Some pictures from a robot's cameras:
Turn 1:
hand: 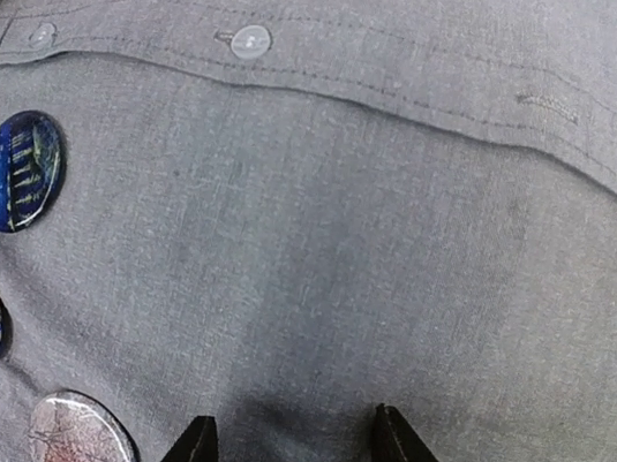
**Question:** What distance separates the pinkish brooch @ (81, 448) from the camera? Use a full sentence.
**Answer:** Relative to the camera, the pinkish brooch @ (81, 448) sits at a depth of 0.097 m.

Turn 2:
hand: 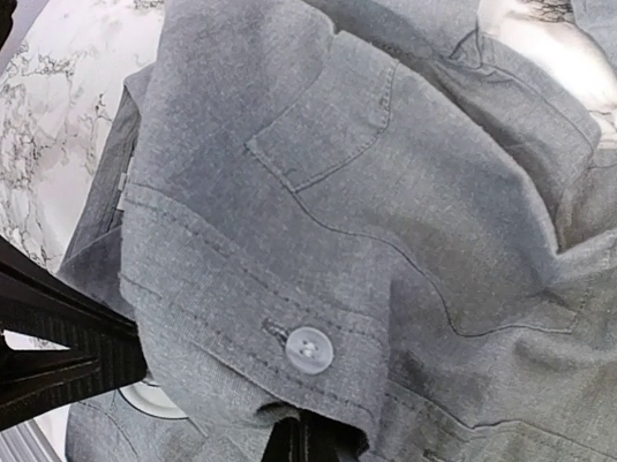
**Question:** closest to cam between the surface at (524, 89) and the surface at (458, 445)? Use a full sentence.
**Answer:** For the surface at (524, 89) versus the surface at (458, 445), closer to the camera is the surface at (458, 445).

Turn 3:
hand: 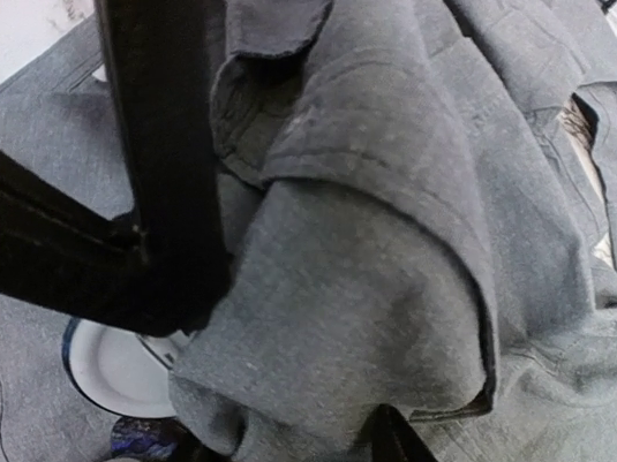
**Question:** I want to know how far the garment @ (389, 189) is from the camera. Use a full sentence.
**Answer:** The estimated depth of the garment @ (389, 189) from the camera is 0.070 m.

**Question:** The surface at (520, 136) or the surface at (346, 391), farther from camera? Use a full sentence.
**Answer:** Depth comparison of the surface at (520, 136) and the surface at (346, 391): the farther is the surface at (520, 136).

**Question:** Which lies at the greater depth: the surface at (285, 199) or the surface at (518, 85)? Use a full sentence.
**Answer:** For the surface at (285, 199) versus the surface at (518, 85), the deeper object is the surface at (518, 85).

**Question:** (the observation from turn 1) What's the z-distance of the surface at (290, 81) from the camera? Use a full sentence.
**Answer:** In camera coordinates, the surface at (290, 81) has a depth of 0.104 m.

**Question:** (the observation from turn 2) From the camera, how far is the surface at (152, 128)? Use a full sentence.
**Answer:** The surface at (152, 128) is at a depth of 0.113 m.

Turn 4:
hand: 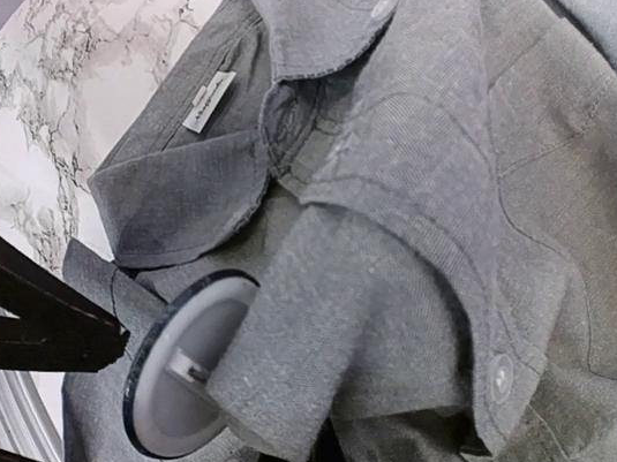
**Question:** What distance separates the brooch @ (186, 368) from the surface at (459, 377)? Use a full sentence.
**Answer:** The distance of the brooch @ (186, 368) from the surface at (459, 377) is about 0.054 m.

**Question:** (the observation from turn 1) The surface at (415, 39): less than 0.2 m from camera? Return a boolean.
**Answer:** true

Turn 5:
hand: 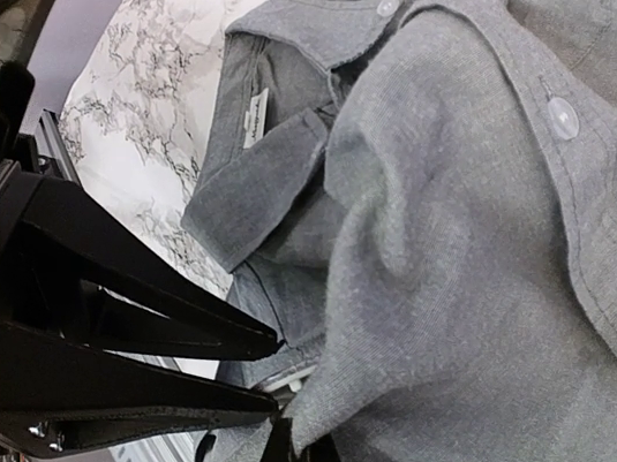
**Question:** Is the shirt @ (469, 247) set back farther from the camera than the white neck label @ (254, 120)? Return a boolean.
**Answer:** false

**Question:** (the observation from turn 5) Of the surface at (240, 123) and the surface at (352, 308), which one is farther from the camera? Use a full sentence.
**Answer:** Of the surface at (352, 308) and the surface at (240, 123), the camera is farther from the surface at (240, 123).

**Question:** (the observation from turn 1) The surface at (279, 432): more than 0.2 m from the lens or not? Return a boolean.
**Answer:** false

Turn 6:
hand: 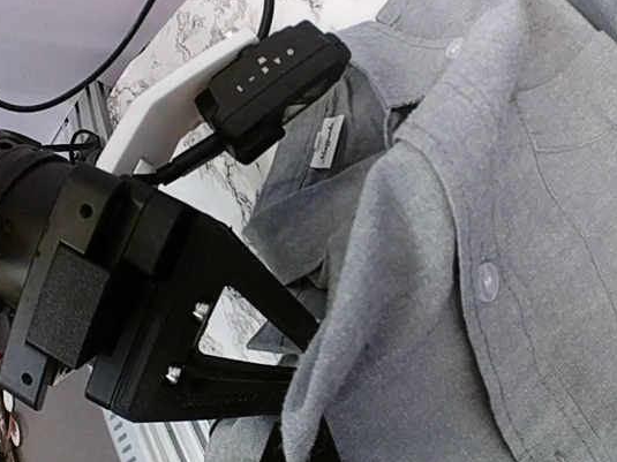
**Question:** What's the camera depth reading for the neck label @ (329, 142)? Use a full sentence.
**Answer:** The camera is separated from the neck label @ (329, 142) by 0.218 m.

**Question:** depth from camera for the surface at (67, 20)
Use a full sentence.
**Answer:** The surface at (67, 20) sits 0.371 m from the camera.

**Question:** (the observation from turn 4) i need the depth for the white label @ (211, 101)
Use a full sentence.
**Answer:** Measured from the camera, the white label @ (211, 101) is 0.183 m away.

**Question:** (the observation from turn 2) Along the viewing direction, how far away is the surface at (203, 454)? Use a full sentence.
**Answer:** The z-distance from the camera to the surface at (203, 454) is 0.161 m.

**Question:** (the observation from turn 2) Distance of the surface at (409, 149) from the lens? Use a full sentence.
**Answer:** The estimated depth of the surface at (409, 149) from the camera is 0.151 m.

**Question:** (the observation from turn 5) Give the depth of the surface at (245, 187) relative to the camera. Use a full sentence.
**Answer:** The surface at (245, 187) appears at a camera distance of 0.189 m.

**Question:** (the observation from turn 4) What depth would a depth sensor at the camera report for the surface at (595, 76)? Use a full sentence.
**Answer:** The distance from the camera to the surface at (595, 76) is 0.107 m.

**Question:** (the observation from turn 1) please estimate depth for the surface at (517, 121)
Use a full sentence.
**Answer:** The distance between the lens and the surface at (517, 121) is 0.094 m.

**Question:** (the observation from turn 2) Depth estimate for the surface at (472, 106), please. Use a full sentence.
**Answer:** Looking through the camera, the surface at (472, 106) is about 0.164 m away.

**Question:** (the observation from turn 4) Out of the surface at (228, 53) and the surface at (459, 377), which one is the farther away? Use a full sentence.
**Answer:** Comparing the surface at (228, 53) with the surface at (459, 377), the object at greater depth is the surface at (228, 53).

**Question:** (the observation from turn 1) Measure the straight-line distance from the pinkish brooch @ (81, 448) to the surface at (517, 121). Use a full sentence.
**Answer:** The segment joining the pinkish brooch @ (81, 448) and the surface at (517, 121) has a length of 0.160 m.

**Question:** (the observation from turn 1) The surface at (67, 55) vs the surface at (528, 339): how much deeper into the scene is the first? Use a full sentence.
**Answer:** The depth of the surface at (67, 55) minus the depth of the surface at (528, 339) comes out to 0.029 m.

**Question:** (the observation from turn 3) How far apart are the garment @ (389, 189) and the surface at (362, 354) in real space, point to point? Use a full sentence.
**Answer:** As the crow flies, the garment @ (389, 189) to the surface at (362, 354) is 0.030 m.

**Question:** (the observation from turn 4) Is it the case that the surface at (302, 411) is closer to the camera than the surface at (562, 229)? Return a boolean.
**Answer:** true

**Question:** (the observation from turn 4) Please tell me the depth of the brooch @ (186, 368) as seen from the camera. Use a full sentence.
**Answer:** The estimated depth of the brooch @ (186, 368) from the camera is 0.073 m.

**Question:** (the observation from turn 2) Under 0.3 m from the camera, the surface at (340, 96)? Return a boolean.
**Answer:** true

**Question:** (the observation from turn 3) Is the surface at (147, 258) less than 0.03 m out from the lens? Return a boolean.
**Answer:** false

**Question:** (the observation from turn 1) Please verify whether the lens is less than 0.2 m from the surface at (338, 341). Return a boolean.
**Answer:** true

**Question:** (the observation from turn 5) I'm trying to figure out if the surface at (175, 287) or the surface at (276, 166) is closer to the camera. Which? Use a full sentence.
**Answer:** Weighing the surface at (175, 287) against the surface at (276, 166) for camera distance, the nearer is the surface at (175, 287).

